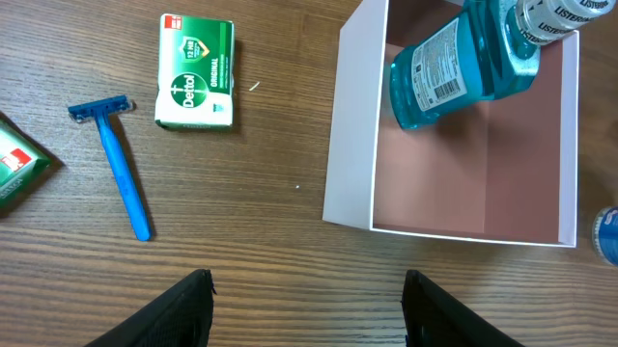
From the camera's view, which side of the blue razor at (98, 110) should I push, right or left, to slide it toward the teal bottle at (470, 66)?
Left

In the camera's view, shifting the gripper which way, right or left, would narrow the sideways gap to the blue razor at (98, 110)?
Left

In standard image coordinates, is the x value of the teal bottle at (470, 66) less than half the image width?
No

